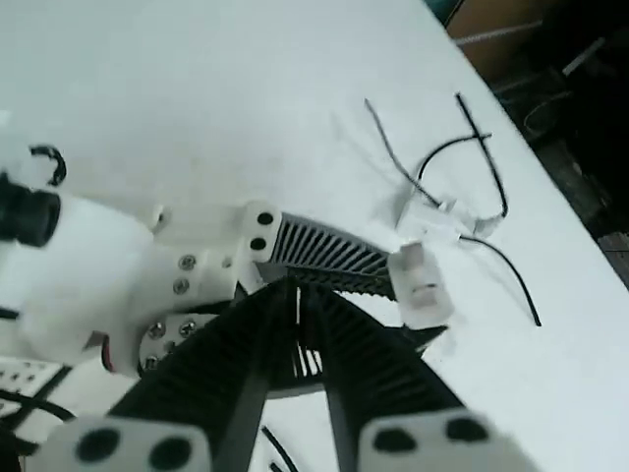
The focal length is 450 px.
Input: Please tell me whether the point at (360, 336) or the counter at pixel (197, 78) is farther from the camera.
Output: The counter at pixel (197, 78) lies farther out.
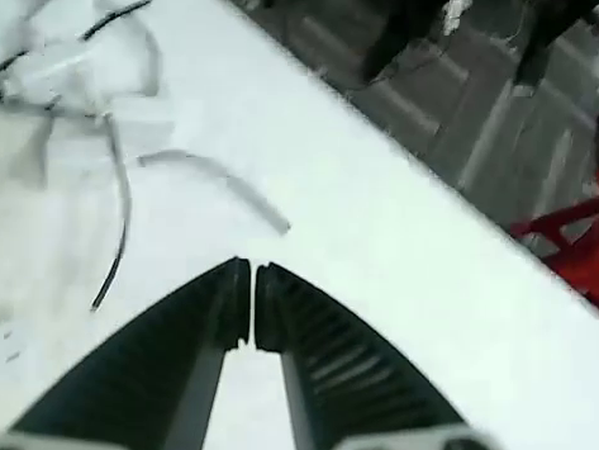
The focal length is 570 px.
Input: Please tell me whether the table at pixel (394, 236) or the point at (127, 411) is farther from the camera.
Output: The table at pixel (394, 236) lies farther out.
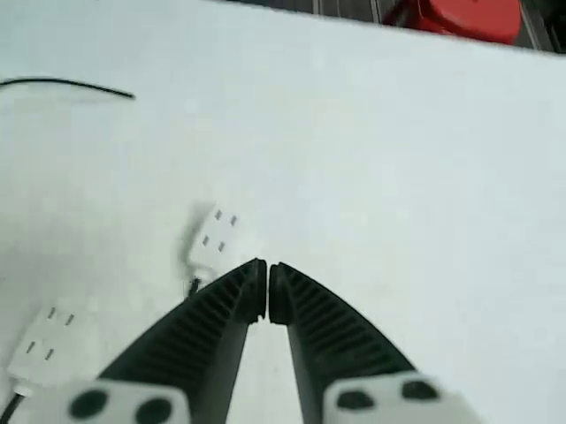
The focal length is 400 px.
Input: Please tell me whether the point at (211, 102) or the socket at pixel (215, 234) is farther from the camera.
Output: The point at (211, 102) lies farther out.
